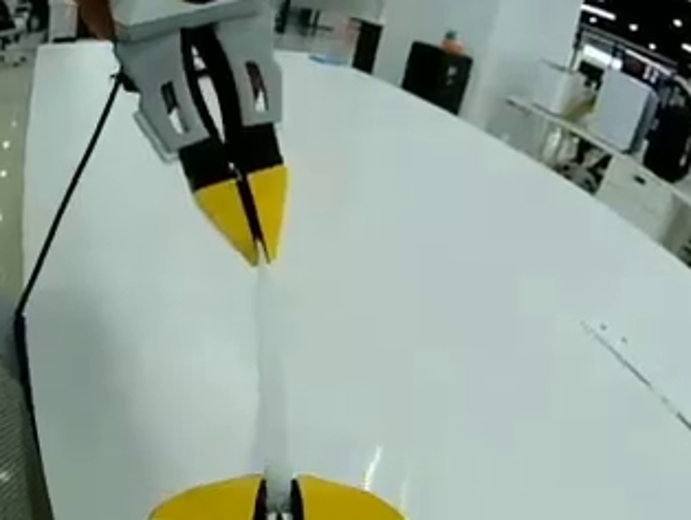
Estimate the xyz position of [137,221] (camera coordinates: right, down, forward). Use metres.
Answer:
(-0.225, -0.042, 0.468)

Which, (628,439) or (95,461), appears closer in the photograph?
(95,461)

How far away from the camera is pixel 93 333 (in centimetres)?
32.0

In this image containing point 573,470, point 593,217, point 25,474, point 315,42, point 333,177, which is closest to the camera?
point 25,474

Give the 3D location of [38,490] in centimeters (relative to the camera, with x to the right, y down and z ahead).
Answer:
(-18.4, 14.7, 21.6)

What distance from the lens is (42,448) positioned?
8.95 inches

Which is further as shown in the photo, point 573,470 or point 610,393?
point 610,393

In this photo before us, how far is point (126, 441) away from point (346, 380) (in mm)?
175

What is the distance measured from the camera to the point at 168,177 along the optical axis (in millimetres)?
569

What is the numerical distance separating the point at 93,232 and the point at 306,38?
5834 millimetres

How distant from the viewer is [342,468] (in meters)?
0.289

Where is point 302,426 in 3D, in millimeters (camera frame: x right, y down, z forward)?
(-28, 117, 310)

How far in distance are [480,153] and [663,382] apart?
29.60 inches

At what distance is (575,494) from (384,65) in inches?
127.42

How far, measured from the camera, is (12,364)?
0.899ft

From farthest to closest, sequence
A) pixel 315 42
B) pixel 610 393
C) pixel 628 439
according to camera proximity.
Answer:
1. pixel 315 42
2. pixel 610 393
3. pixel 628 439

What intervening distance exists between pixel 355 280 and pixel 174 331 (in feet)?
0.656

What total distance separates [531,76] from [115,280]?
9.969 feet

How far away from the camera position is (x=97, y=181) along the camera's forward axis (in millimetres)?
515

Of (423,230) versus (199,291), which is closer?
(199,291)

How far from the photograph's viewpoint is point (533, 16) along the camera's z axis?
8.244ft

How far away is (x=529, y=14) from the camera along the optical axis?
248.6 cm

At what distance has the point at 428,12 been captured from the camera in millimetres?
2737
